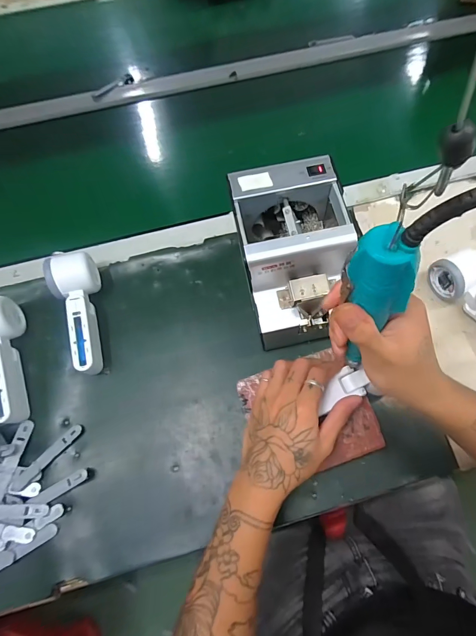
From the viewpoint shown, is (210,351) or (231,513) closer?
(231,513)

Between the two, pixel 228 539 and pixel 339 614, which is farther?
pixel 339 614

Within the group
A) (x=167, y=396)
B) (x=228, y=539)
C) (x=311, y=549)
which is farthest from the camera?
(x=311, y=549)

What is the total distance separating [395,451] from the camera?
1.294ft

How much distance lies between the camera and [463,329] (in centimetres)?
43.5

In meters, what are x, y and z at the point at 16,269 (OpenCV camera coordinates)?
(-0.329, -0.070, 0.575)

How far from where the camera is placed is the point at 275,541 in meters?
0.540

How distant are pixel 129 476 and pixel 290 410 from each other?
0.232 m

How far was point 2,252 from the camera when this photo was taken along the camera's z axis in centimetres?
119.4

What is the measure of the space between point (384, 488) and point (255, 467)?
17.4 cm

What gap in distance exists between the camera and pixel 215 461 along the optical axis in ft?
1.408

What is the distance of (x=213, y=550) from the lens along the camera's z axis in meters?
0.334

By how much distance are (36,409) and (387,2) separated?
1282 millimetres

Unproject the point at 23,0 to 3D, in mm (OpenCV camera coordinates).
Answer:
(-465, -705, 859)

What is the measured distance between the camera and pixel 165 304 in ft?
1.683

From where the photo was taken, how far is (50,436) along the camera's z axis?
1.527 ft

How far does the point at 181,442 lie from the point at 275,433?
0.157 m

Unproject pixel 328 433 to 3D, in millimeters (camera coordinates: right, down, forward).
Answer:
(98, 123, 344)

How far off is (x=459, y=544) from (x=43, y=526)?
0.587 m

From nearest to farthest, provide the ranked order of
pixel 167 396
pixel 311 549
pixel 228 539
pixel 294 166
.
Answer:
pixel 228 539 < pixel 294 166 < pixel 167 396 < pixel 311 549

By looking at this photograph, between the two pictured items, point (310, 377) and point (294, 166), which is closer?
point (310, 377)

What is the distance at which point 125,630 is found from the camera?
100.5 centimetres

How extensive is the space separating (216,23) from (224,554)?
1.066 meters
